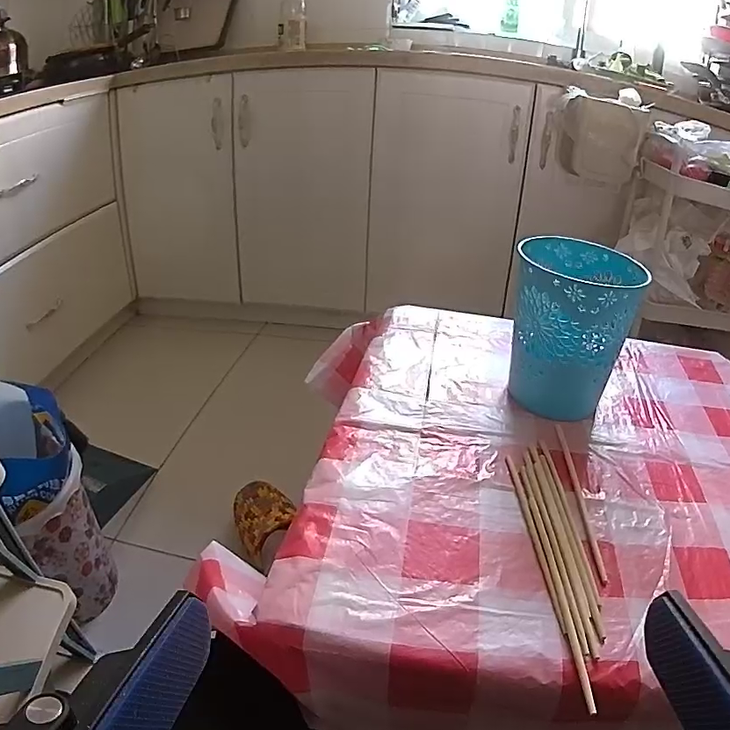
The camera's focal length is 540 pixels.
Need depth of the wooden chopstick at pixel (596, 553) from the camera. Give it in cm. ~40.0cm
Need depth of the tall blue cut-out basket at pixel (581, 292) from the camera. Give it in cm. ~44.2cm
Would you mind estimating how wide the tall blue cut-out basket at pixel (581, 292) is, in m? ~0.109m
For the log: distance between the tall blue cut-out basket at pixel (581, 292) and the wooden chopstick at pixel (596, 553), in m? ~0.221m
